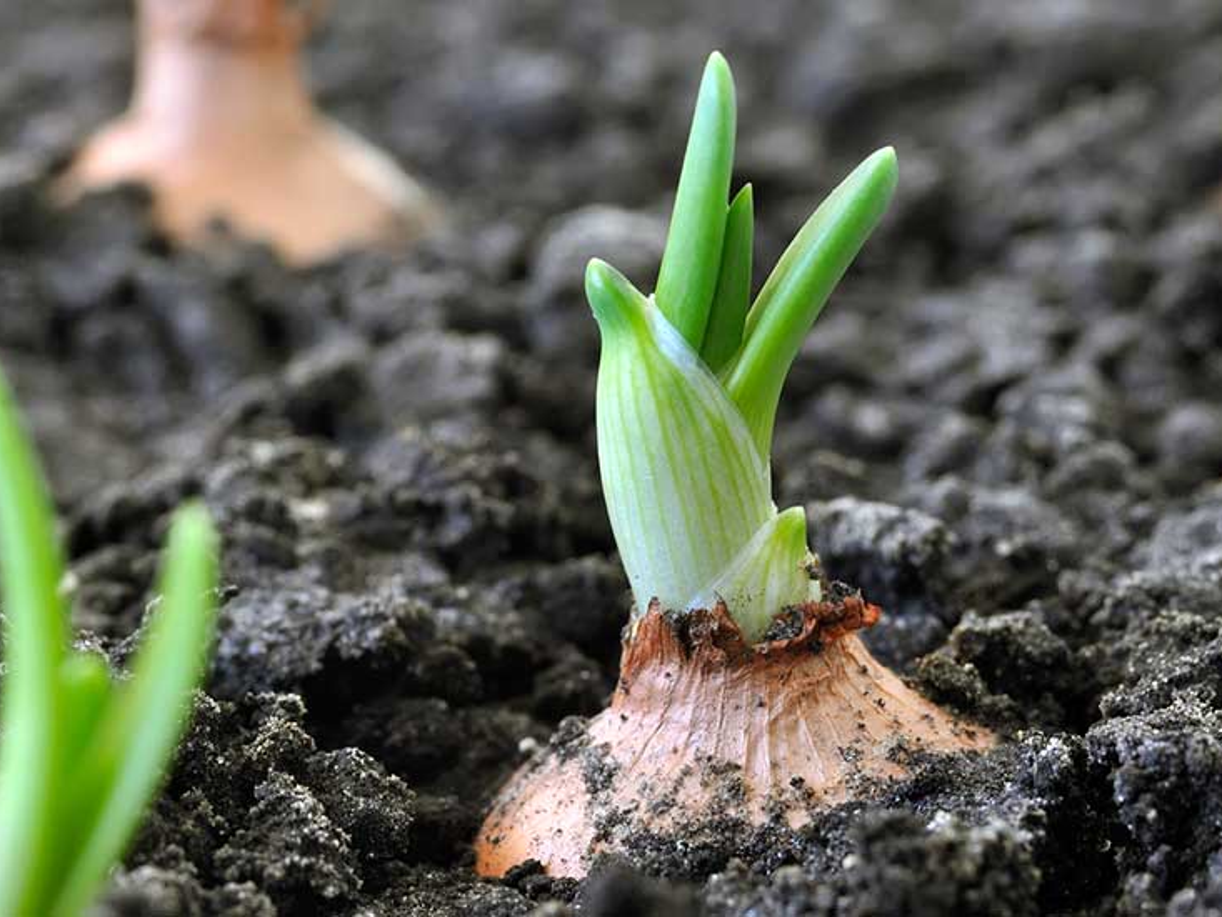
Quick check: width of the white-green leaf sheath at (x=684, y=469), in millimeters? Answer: From the image, the width of the white-green leaf sheath at (x=684, y=469) is estimated at 16 mm.
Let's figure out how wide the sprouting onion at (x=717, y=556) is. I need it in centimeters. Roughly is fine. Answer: Side to side, the width of the sprouting onion at (x=717, y=556) is about 4 cm.
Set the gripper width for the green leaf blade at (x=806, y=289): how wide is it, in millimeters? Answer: The physical width of the green leaf blade at (x=806, y=289) comes out to 6 mm.
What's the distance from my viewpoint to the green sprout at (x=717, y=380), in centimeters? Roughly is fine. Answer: The range from the camera to the green sprout at (x=717, y=380) is 34 cm.
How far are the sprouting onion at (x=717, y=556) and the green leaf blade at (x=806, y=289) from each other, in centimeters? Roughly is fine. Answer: distance from the sprouting onion at (x=717, y=556) to the green leaf blade at (x=806, y=289) is roughly 3 cm
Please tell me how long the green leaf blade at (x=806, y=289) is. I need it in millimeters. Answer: The longest side of the green leaf blade at (x=806, y=289) is approximately 30 mm.
